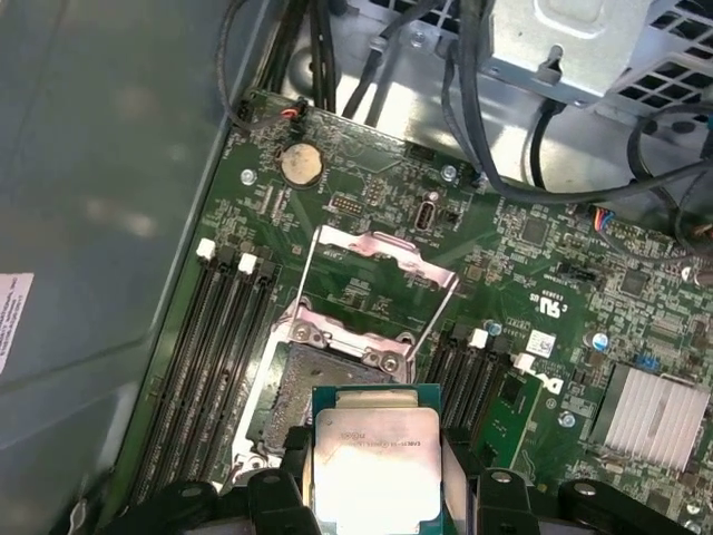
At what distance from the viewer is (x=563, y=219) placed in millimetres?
226

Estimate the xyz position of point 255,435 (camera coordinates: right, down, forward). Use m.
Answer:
(-0.050, 0.082, 0.222)

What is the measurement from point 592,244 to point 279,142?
0.552 feet

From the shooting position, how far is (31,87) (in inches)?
3.75

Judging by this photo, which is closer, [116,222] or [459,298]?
[116,222]

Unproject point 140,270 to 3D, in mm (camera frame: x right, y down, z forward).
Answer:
(-89, -1, 184)

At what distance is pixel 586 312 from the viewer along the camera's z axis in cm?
22.6

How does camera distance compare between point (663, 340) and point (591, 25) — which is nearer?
point (591, 25)

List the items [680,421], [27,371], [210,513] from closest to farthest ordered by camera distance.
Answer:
1. [210,513]
2. [27,371]
3. [680,421]

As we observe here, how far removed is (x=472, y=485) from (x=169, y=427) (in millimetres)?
166

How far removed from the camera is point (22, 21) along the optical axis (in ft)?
0.287

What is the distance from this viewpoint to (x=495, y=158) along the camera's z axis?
23.7 cm

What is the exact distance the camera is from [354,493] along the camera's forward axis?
0.497 ft

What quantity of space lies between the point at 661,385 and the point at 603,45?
0.549 ft

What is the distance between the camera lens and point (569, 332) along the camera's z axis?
8.91 inches

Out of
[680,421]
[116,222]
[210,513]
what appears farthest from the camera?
[680,421]

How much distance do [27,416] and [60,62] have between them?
0.109 metres

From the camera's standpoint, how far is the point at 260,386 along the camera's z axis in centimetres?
22.2

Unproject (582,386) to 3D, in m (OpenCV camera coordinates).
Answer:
(0.118, 0.059, 0.227)

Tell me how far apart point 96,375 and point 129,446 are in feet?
0.217

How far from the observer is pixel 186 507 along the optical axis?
98mm

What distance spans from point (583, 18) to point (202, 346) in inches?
8.16

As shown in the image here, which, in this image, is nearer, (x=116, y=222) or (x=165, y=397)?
(x=116, y=222)
